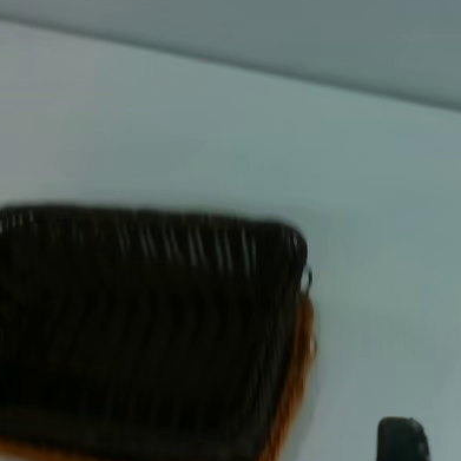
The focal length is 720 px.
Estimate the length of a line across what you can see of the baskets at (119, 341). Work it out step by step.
Physical size ≈ 21.0 cm
Opposite edges: (106, 460), (134, 208)
Apparent size = √((134 - 106)² + (460 - 208)²) = 254 px
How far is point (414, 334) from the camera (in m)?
0.673
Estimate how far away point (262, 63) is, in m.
0.830
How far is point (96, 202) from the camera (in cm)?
74.4
